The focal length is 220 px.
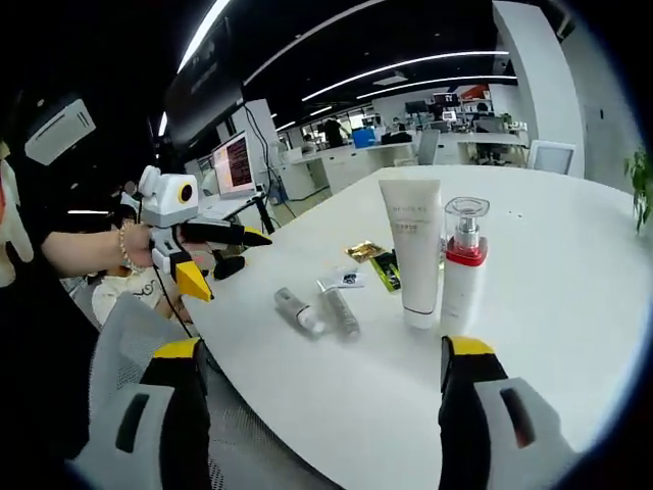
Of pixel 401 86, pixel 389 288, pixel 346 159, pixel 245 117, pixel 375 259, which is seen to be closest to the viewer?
pixel 389 288

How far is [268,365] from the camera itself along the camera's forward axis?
0.865 ft

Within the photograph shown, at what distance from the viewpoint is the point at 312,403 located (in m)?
0.199

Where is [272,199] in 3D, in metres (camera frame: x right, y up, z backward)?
(-1.004, 0.915, -4.152)

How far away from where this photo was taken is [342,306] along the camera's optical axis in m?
0.292

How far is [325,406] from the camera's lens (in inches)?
7.53

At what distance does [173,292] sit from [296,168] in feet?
11.221

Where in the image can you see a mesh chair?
(112, 347)

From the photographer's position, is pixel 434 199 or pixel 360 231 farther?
pixel 360 231

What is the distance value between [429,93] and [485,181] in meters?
6.471

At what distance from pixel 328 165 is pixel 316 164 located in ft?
3.274

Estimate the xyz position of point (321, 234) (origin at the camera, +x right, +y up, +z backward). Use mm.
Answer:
(-4, 31, -604)

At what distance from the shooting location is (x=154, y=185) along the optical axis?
19.8cm

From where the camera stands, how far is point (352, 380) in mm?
215

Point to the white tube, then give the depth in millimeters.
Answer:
[412,250], 201 millimeters

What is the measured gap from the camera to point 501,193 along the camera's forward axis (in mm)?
489

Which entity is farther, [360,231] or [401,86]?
[401,86]

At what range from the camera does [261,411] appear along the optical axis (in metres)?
0.197

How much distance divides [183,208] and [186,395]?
0.824ft
